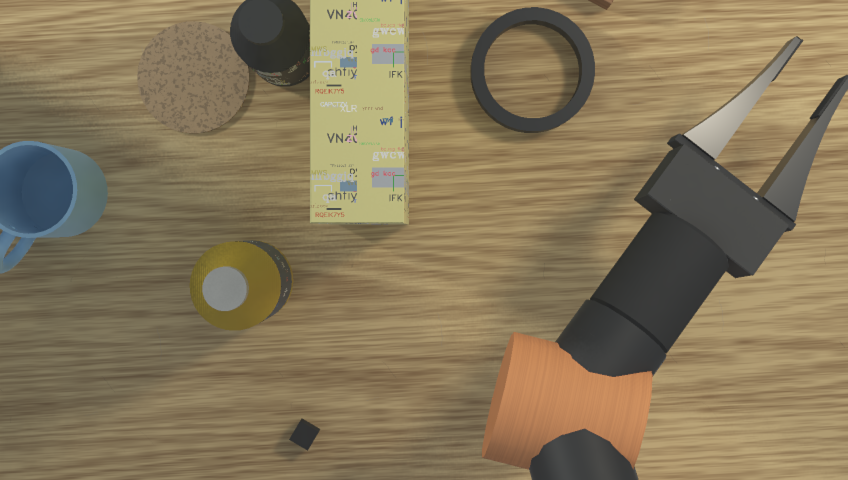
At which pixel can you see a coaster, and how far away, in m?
(192, 77), 1.182 m

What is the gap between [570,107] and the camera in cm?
116.2

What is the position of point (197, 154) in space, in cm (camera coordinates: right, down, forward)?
(-17.9, -6.8, 118.7)

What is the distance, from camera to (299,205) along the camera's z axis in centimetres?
118.7

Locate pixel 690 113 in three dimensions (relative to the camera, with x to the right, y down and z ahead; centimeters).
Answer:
(21.1, -10.0, 118.6)

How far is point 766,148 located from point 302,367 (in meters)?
0.406

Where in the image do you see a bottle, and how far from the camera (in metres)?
[273,40], 1.016 metres

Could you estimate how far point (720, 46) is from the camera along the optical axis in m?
1.186

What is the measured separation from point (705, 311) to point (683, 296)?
19.7 cm

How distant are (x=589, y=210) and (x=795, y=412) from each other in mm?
228

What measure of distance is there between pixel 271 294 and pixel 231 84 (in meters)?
0.206

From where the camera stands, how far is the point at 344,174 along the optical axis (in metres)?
0.897

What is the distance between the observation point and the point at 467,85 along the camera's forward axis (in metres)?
1.186

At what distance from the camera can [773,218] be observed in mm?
1022

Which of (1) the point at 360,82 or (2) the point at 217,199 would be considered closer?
(1) the point at 360,82

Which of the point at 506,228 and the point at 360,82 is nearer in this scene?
the point at 360,82

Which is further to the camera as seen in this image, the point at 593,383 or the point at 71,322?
the point at 71,322

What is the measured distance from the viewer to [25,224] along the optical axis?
1148 millimetres

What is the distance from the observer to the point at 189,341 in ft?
3.897
